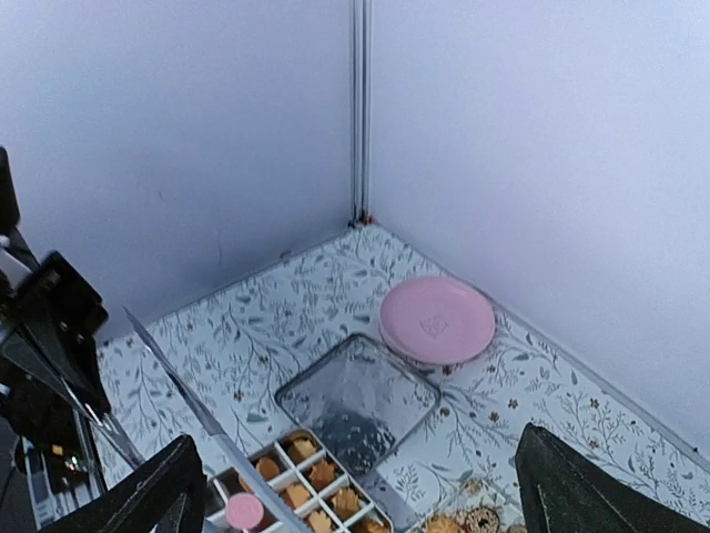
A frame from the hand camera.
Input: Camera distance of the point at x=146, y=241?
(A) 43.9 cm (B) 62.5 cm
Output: B
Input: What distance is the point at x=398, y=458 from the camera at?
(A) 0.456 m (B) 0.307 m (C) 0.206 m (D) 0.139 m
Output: A
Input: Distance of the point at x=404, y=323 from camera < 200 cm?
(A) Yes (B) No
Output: A
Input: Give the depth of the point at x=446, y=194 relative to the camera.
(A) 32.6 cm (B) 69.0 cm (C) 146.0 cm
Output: B
